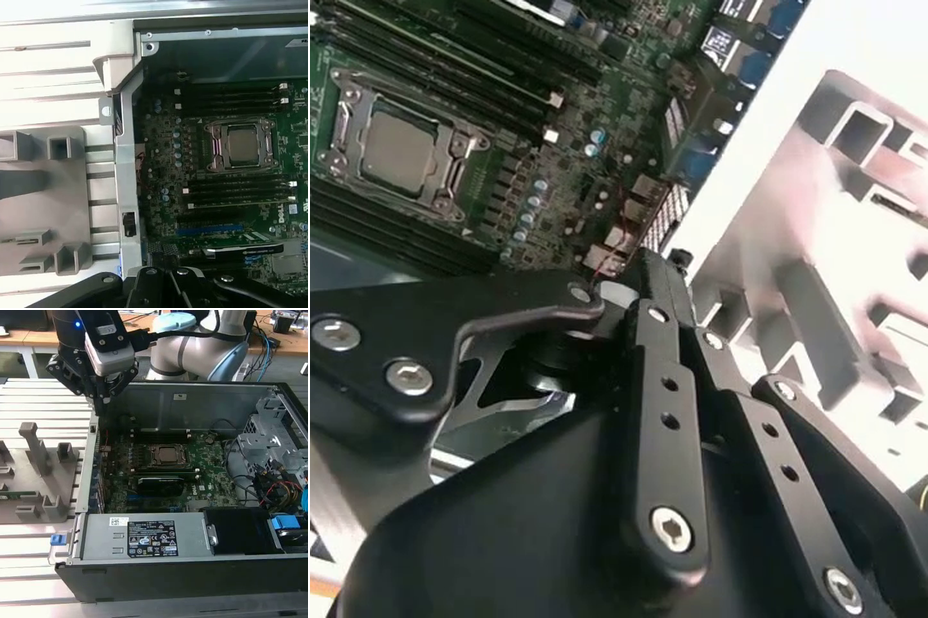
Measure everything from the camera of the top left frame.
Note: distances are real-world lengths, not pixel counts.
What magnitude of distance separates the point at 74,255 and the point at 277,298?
0.927 ft

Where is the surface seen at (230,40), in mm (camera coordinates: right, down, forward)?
(68, -100, 228)

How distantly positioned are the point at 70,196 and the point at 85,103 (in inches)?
5.47

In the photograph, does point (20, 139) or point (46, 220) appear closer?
point (20, 139)

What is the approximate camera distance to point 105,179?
371 millimetres

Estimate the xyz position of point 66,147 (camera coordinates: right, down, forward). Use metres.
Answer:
(-0.113, -0.009, 0.328)

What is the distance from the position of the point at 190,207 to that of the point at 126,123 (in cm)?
16.8

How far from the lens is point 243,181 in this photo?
0.360 m

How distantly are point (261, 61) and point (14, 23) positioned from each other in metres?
0.356

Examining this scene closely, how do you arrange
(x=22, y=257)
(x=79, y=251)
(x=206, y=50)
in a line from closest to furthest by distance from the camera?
(x=206, y=50)
(x=79, y=251)
(x=22, y=257)

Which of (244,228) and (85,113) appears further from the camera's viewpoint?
(85,113)

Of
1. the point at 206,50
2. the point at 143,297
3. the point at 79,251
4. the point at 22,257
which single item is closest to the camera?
the point at 143,297

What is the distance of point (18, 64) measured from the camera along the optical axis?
1.222 feet

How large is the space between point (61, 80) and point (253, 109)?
0.928 feet

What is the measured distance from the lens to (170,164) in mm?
358

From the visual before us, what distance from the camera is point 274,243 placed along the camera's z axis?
0.292m

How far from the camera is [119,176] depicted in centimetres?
20.4

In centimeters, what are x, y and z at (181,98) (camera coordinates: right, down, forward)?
(3.8, -7.9, 36.3)

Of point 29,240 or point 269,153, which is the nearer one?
point 29,240

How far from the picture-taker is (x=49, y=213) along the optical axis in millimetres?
357

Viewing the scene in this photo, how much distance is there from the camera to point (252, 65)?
316 mm

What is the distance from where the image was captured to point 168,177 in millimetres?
356

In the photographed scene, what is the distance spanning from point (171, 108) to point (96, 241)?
0.219m
